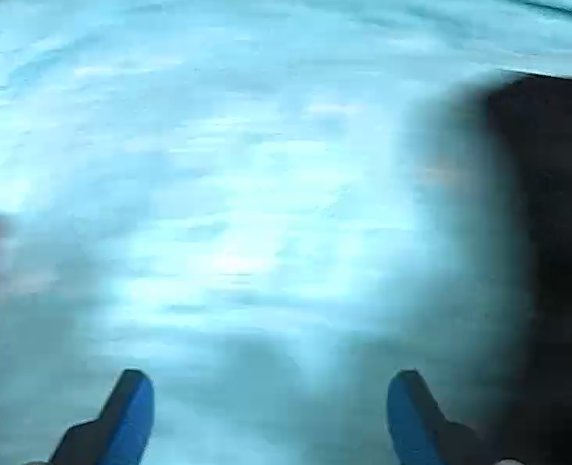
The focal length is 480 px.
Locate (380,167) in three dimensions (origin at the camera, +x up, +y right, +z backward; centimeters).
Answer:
(3.2, 4.6, -23.3)

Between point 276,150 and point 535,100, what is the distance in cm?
13.8

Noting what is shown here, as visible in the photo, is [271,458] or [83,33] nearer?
[271,458]

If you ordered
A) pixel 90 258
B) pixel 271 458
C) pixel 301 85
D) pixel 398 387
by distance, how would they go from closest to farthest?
1. pixel 398 387
2. pixel 271 458
3. pixel 90 258
4. pixel 301 85

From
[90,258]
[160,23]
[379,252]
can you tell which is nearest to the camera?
[379,252]

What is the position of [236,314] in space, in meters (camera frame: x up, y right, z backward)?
(-0.033, -0.020, -0.197)

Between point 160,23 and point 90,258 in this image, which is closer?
point 90,258

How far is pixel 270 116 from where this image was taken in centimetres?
28.8

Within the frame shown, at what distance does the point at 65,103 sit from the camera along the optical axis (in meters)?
0.498

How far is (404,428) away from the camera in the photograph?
10.1 centimetres

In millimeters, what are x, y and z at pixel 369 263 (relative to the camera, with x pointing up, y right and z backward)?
(-12, 34, -196)

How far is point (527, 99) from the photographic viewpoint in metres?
0.213

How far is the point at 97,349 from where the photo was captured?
0.206 m

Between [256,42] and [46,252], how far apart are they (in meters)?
0.326

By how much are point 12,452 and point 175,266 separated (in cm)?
12.2

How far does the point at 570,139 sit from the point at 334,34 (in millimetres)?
338

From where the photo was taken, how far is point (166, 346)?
0.639 ft

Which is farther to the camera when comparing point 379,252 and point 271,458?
point 379,252

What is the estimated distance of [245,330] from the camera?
0.190 m

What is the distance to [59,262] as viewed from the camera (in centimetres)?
26.8

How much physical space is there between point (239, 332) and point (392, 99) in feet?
0.533

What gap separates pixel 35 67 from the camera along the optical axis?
0.626 m

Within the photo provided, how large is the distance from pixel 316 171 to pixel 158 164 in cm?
10.2
